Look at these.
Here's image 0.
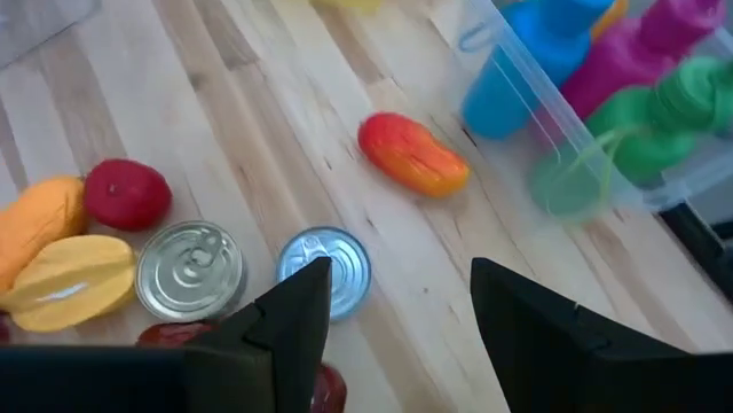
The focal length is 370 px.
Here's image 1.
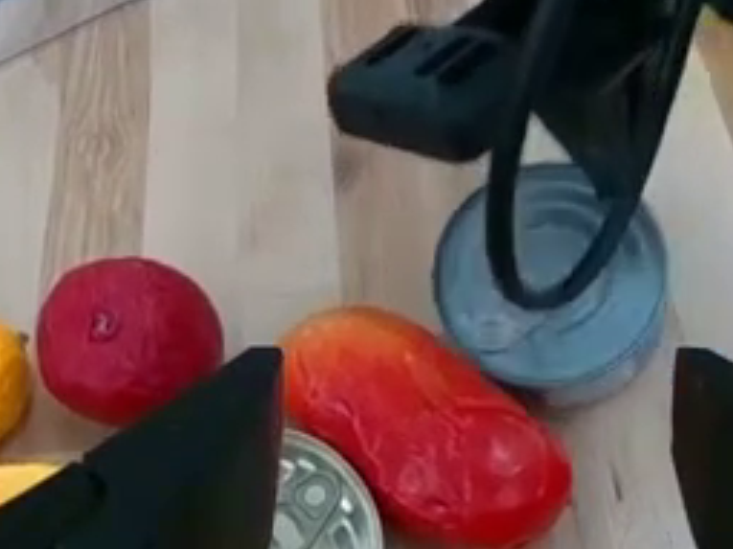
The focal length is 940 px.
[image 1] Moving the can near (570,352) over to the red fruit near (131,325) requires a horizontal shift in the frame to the left.
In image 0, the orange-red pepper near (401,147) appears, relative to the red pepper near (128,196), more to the right.
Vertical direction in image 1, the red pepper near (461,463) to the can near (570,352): up.
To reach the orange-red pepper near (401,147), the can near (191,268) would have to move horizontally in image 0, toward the right.
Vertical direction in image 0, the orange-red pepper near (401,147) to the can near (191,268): down.
